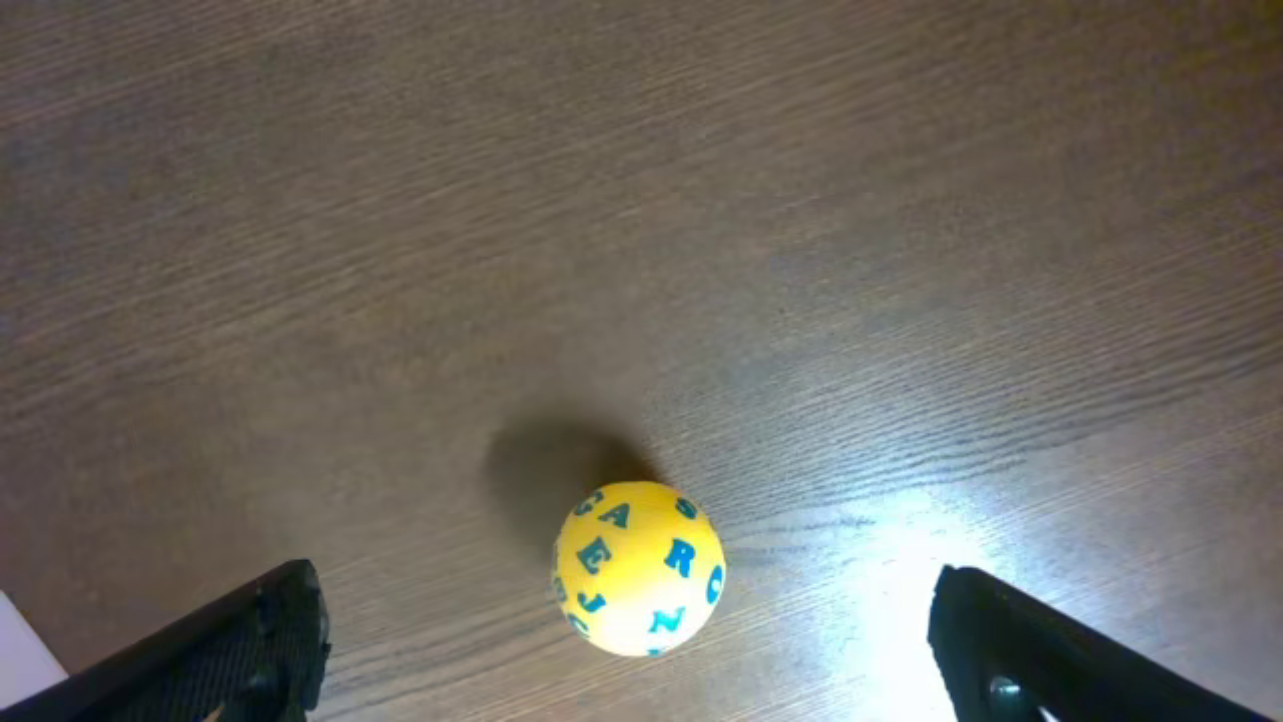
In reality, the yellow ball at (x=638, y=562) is 2.5 in wide.
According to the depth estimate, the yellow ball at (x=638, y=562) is 8.9 in from the camera.
